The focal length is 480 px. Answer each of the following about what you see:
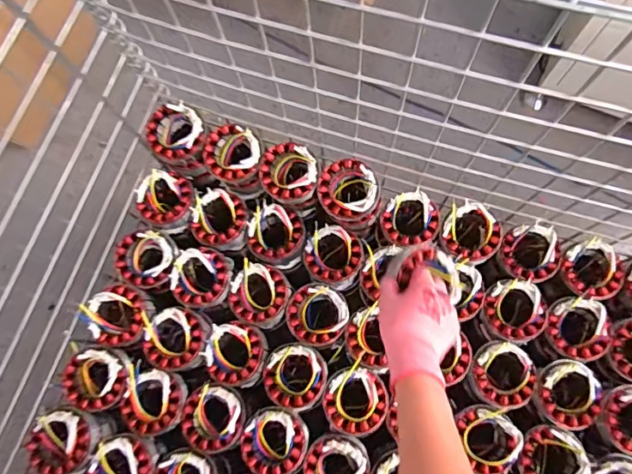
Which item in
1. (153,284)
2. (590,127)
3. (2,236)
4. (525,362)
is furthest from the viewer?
(153,284)

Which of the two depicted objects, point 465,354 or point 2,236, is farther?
point 465,354

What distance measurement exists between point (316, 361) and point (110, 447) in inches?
11.56

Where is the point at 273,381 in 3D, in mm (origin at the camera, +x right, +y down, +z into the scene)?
(-59, 202, 674)

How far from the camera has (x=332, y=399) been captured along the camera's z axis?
657 millimetres

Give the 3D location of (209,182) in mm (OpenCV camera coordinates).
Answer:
(-167, -87, 759)

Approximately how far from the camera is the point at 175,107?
702 mm

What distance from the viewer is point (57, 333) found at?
64.2 centimetres

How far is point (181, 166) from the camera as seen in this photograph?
734 millimetres

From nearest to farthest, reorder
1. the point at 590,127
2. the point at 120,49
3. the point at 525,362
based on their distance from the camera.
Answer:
1. the point at 590,127
2. the point at 120,49
3. the point at 525,362

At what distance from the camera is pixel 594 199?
1.923 ft

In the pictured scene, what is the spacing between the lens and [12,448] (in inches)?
24.90

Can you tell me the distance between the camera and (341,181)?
2.332ft

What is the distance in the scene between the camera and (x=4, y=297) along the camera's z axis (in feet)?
1.75

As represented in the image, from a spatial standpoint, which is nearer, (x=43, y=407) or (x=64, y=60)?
(x=64, y=60)

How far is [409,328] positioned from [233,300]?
309mm

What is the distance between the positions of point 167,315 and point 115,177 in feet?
0.67

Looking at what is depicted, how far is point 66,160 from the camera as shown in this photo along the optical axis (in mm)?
562

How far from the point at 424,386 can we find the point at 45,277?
459 mm

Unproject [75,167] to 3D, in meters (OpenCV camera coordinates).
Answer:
(-0.289, -0.084, 0.581)

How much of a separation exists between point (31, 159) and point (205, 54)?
0.714 feet

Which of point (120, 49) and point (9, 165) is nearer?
point (9, 165)

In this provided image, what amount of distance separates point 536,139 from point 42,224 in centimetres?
55.5
